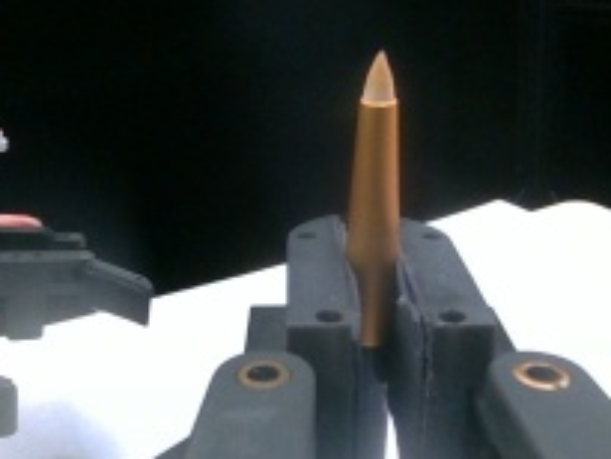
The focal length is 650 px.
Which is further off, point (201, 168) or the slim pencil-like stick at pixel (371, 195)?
Looks like point (201, 168).
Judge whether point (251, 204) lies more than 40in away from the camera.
Yes.
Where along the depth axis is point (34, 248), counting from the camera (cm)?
I'd estimate 34.0cm.
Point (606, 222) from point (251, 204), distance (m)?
Looks like 0.915m.
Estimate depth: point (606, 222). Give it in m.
Close to 0.634m.
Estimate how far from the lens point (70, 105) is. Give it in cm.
About 123.4cm from the camera.
